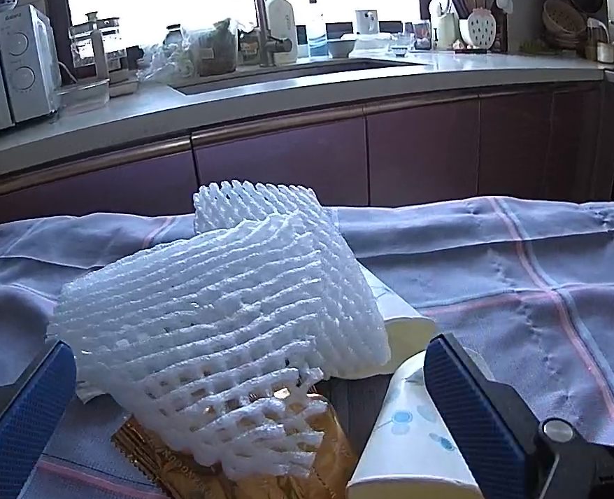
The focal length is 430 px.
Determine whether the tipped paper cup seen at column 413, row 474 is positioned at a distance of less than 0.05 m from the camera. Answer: no
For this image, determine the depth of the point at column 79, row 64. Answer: About 0.956 m.
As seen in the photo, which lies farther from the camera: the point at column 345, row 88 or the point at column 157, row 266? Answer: The farther one is the point at column 345, row 88.
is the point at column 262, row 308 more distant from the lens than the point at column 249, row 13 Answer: no
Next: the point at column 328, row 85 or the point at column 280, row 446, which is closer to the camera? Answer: The point at column 280, row 446 is closer to the camera.
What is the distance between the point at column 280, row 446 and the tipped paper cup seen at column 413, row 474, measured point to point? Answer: 0.046 m
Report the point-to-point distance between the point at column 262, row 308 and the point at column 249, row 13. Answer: The distance is about 1.165 m.
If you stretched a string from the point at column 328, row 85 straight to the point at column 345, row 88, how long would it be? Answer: It comes to 0.038 m.
